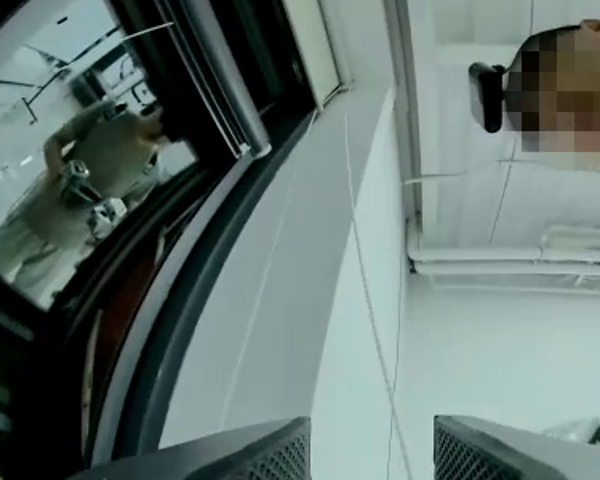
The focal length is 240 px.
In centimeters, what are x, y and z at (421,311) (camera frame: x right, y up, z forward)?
(100.7, -57.7, 179.4)

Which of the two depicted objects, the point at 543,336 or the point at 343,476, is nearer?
the point at 343,476

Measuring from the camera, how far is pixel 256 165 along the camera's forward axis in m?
0.643

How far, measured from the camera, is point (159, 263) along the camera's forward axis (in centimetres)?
40.6

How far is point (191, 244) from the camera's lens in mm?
455

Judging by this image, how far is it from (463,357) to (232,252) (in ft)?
5.918

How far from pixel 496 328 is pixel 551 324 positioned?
0.534 meters

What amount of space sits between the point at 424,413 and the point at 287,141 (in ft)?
5.801

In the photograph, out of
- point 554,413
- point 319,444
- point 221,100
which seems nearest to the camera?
point 319,444

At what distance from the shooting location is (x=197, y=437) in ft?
0.844

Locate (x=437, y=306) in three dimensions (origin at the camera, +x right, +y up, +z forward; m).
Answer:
(1.147, -0.531, 1.763)

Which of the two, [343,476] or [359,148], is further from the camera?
[359,148]

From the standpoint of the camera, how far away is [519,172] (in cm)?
126.8

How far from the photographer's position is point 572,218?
1217 mm

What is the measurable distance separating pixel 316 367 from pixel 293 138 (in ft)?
2.131

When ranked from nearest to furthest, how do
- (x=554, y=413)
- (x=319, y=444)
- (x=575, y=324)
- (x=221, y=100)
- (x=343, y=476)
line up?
(x=319, y=444)
(x=343, y=476)
(x=221, y=100)
(x=554, y=413)
(x=575, y=324)

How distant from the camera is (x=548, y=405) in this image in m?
0.839

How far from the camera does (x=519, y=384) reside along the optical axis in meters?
1.049

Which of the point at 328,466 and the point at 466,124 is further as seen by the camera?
the point at 466,124

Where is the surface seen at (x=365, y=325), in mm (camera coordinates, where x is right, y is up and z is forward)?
(129, -173, 459)

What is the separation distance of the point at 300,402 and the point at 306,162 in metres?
0.554

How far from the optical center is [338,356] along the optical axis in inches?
11.98

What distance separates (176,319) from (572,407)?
2.347 m
